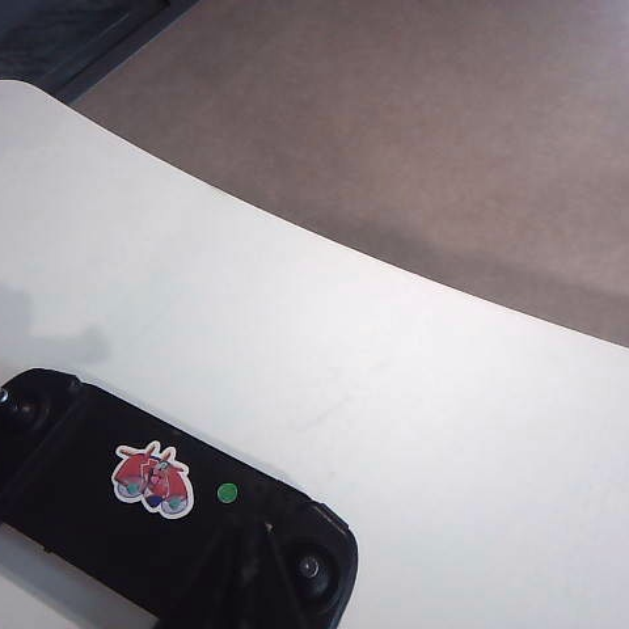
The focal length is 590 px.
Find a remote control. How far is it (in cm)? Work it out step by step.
Pixel: (75, 486)
Endpoints: (111, 588), (160, 421)
Size in pixels = sqrt((160 - 111)**2 + (588 - 421)**2) = 174 px
Real size ~ 8.3 cm
Distance from the camera = focal length * real size / size in pixels = 590 * 8.3 / 174 = 28.1 cm
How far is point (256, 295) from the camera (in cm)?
39.8
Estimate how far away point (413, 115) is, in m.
1.625
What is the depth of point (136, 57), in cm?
178.1
